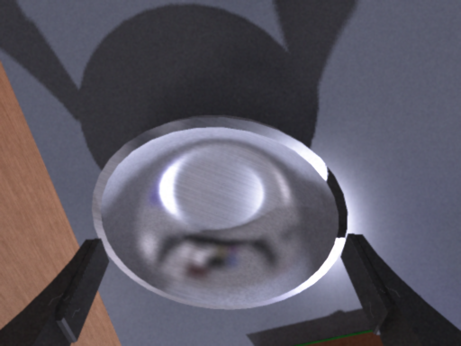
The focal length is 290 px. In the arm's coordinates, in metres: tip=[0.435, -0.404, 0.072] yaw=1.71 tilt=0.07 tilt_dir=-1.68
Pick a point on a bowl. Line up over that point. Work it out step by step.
Bowl: at (220, 213)
Going straight down, the gripper lands at: (230, 191)
Gap right in the image ~ -0.004 m
Gap up in the image ~ -0.013 m
Image right, in the arm's axes = (cos(yaw), sin(yaw)) = (cos(1.71), sin(1.71)) = (-0.139, 0.990)
Image up, in the arm's axes = (-sin(yaw), cos(yaw)) = (-0.990, -0.139)
Move = gap right * image right + gap up * image up = -0.004 * (-0.139, 0.990) + (-0.013) * (-0.990, -0.139) = (0.013, -0.002) m
Goal = tip + move = (0.435, -0.404) + (0.013, -0.002) = (0.448, -0.406) m
Length of the move = sqrt(0.013**2 + (-0.002)**2) = 0.013 m
Already lined up (within 0.02 m)? 0.013 < 0.02, so yes
